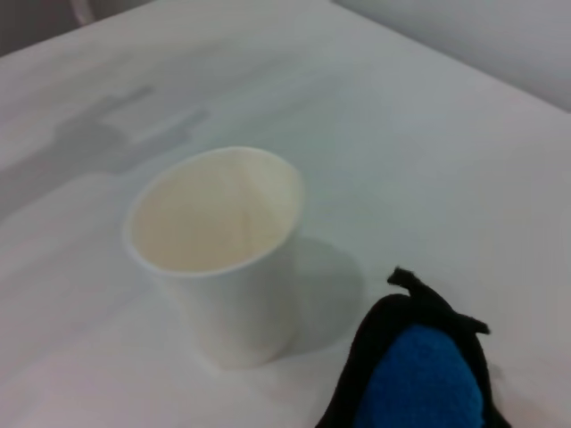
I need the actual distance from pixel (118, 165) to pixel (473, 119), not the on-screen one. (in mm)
236 millimeters.
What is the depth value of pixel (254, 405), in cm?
23.3 centimeters.
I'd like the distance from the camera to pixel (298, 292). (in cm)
27.1 centimeters.
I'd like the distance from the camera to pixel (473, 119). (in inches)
14.0 inches.
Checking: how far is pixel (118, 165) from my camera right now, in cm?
36.3 centimeters.
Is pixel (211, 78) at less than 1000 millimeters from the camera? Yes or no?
Yes.
